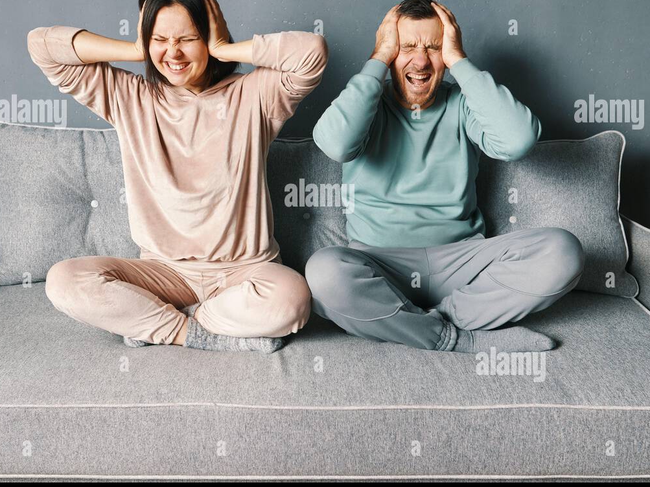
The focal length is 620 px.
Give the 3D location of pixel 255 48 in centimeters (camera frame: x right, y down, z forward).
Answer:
(-17, -49, 154)

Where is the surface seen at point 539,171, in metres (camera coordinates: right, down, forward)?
(0.63, -0.21, 1.82)

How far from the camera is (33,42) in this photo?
1580mm

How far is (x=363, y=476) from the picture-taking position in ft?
4.23

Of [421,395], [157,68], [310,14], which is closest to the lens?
[421,395]

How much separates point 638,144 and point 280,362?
1591 mm

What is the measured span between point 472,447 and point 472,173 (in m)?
0.79

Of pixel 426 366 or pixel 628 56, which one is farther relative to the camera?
pixel 628 56

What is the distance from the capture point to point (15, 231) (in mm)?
1821

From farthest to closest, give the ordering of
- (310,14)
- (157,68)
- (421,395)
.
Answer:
(310,14), (157,68), (421,395)

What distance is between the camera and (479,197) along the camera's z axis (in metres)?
1.86

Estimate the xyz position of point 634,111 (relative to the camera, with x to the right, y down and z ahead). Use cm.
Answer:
(108, -46, 217)

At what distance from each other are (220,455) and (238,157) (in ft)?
2.49

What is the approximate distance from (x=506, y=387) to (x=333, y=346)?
1.34 feet

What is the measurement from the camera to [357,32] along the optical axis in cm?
207

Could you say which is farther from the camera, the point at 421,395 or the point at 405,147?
the point at 405,147

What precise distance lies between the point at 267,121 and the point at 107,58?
1.45 ft

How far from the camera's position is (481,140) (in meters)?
1.67

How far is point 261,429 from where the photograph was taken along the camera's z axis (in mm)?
1257

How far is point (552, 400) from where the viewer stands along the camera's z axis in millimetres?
1274

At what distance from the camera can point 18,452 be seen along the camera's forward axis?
1259mm

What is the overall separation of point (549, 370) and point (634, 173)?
3.88 ft
